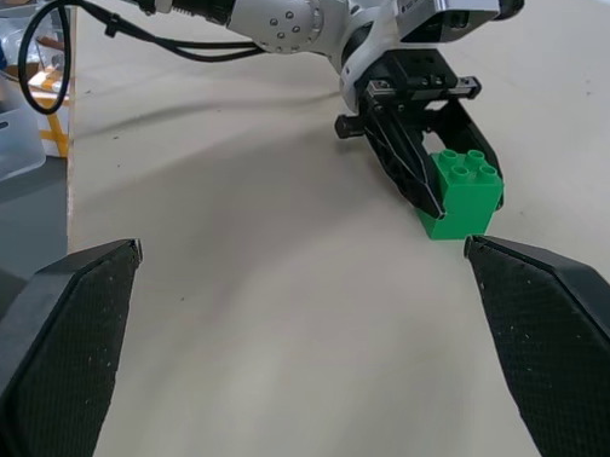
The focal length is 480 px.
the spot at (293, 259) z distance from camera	25.8 cm
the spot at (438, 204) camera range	25.3 cm
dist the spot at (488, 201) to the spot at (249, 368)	15.1 cm
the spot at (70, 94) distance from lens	37.6 cm
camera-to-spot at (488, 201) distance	25.7 cm
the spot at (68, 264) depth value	7.9 cm
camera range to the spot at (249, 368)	20.7 cm
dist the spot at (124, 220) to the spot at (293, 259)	9.8 cm
